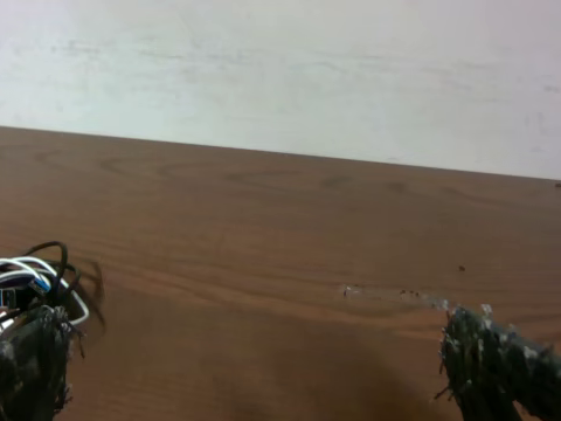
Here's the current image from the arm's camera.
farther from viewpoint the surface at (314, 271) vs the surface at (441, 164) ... surface at (441, 164)
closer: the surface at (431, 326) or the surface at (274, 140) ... surface at (431, 326)
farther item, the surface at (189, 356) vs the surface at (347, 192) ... surface at (347, 192)
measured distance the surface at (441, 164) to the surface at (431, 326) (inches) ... 12.9
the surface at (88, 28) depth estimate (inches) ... 21.3
